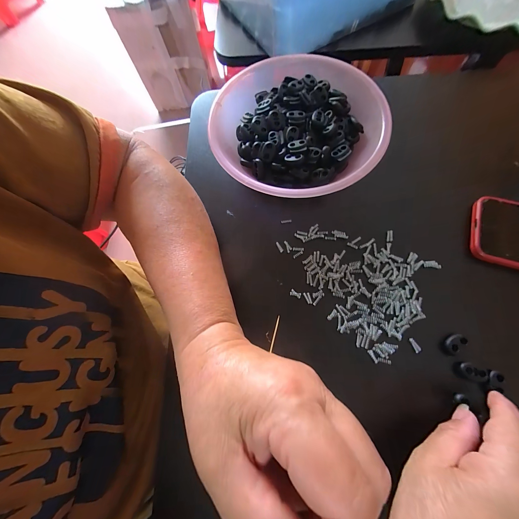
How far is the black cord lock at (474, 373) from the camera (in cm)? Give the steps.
Edge pixels: (456, 367), (488, 378)
True size ~ 2.9 cm
Size in pixels = sqrt((488 - 456)**2 + (378 - 367)**2) = 34 px
Focal length ~ 230 px
Depth = focal length * true size / size in pixels = 230 * 2.9 / 34 = 19.6 cm
